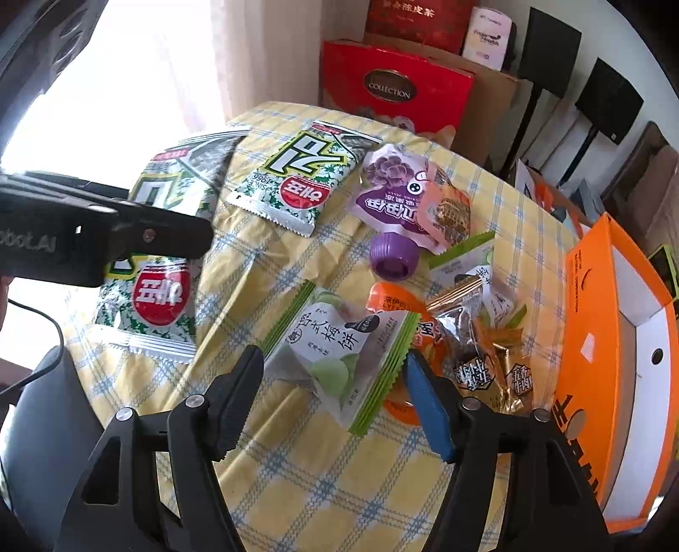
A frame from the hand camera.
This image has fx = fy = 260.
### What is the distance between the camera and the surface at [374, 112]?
19.3 inches

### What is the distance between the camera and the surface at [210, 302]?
6.0 inches

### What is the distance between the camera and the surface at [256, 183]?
7.6 inches

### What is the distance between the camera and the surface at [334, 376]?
4.2 inches

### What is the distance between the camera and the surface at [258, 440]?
4.5 inches

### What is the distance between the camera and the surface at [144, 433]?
2.2 inches

